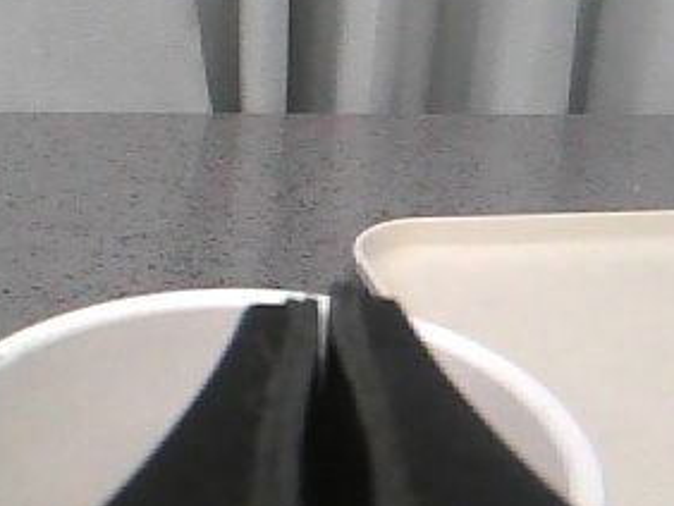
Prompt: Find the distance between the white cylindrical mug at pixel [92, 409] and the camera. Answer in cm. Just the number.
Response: 19.6

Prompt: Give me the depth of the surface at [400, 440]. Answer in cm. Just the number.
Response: 9.1

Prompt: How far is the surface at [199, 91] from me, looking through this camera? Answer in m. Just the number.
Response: 0.644

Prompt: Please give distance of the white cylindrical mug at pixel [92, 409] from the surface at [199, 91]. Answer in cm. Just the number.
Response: 46.3

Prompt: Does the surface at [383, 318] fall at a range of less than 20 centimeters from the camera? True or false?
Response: true

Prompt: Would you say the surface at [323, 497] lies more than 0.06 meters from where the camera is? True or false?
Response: true

